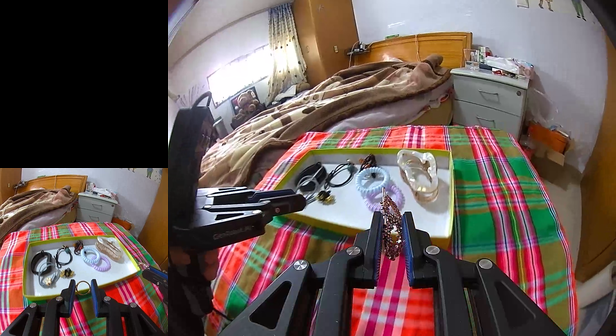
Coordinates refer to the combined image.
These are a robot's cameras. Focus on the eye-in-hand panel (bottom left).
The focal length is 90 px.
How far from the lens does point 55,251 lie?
23.6 centimetres

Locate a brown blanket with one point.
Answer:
(13, 215)

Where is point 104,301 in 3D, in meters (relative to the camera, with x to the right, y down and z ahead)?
(0.019, 0.046, 0.070)

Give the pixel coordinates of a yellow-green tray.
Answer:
[26,261]

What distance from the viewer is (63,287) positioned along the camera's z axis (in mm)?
167

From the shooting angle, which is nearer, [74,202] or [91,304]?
[91,304]

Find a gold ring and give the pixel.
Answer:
(83, 288)

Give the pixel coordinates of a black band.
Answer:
(38,264)

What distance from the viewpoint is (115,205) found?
2.440 feet

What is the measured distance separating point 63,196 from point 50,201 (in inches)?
6.62

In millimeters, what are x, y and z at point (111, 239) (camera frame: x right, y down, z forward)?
(83, -39, 254)

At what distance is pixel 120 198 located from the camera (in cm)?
102.5

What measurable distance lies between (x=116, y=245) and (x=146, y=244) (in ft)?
3.595

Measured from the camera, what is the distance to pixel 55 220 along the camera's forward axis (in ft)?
1.939

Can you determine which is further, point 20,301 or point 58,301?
point 20,301

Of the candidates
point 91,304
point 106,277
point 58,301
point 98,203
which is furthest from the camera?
point 98,203

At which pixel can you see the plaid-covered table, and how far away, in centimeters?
(126,297), 16.9 centimeters

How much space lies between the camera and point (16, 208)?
603 mm

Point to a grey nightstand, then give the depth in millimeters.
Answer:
[95,209], 811 millimeters

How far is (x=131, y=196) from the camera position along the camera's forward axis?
37.15 inches

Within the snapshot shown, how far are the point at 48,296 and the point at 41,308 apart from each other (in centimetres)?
7.1

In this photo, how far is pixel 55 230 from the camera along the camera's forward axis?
0.309m

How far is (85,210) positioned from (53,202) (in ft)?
1.120
